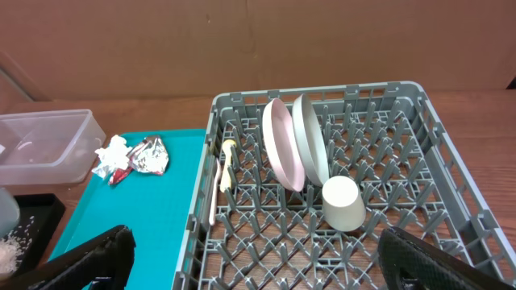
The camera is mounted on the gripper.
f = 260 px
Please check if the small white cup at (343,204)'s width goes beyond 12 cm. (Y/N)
N
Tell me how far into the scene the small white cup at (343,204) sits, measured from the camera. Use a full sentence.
The z-distance from the camera to the small white cup at (343,204) is 16.3 in.
